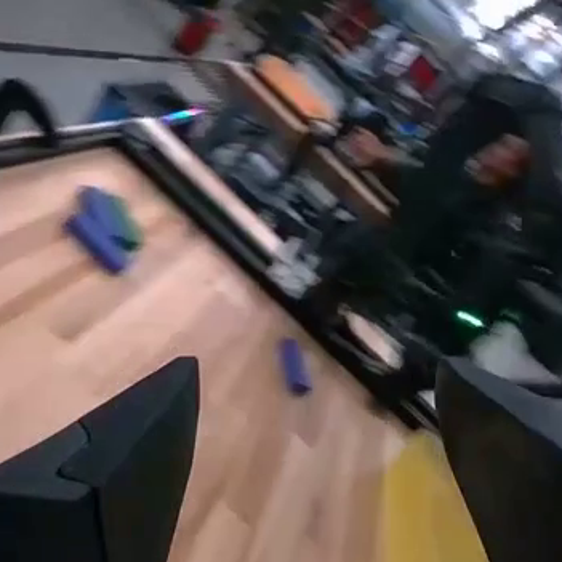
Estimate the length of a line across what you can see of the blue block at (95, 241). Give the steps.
True size: about 7.3 cm
Opposite edges: (73, 217), (122, 269)
Size in the image = sqrt((122 - 73)^2 + (269 - 217)^2) = 71 px
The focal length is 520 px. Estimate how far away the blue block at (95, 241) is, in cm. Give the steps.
Distance = focal length * true size / size in the image = 520 * 7.3 / 71 = 53.5 cm
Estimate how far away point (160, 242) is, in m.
0.629
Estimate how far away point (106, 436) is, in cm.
7.0
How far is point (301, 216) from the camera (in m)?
2.936
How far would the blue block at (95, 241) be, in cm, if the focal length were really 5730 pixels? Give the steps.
Distance = focal length * true size / size in the image = 5730 * 7.3 / 71 = 589.1 cm
